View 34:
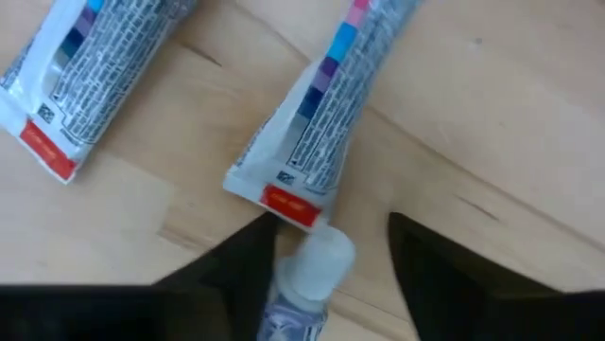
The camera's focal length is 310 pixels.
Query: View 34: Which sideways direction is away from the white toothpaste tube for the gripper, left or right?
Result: right
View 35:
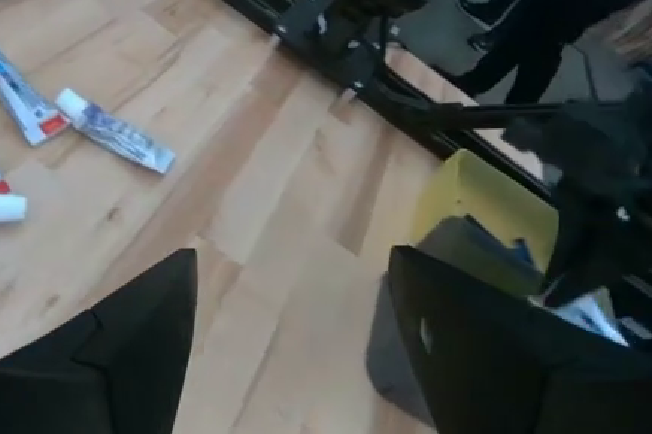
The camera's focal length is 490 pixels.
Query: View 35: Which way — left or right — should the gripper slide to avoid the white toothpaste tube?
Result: right
